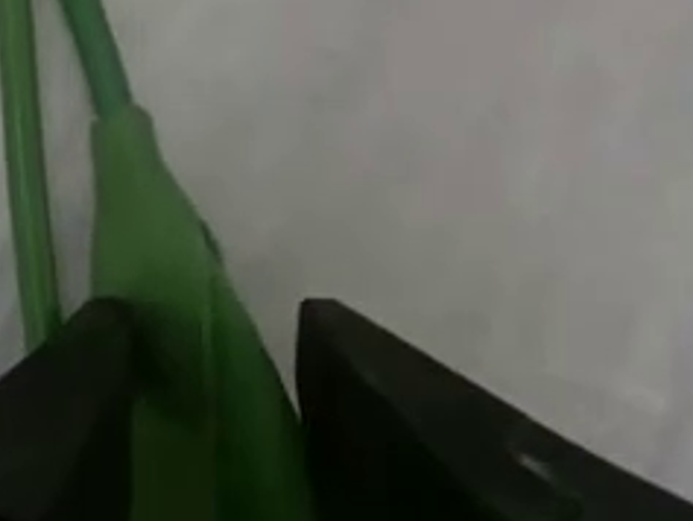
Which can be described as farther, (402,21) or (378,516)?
(402,21)

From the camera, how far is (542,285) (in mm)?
133

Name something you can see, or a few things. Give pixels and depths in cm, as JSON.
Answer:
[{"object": "leaf", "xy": [162, 279], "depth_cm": 10.3}]

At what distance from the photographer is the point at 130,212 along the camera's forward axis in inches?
4.26

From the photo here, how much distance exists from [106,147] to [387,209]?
3.7 centimetres

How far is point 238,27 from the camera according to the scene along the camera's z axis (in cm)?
12.2

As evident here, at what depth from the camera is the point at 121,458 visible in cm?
8.8

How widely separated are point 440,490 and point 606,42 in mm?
86

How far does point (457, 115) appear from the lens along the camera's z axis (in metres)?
0.131

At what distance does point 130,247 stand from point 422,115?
0.148ft

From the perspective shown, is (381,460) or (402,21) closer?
(381,460)

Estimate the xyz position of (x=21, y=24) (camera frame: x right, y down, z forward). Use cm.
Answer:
(-4.0, -2.9, 11.0)

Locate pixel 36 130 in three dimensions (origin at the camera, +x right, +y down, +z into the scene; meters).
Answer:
(-0.038, -0.016, 0.111)

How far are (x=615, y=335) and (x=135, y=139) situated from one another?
0.068 m

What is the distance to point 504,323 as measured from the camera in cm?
13.1

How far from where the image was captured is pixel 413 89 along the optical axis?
0.424 feet

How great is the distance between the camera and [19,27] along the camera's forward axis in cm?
11.0
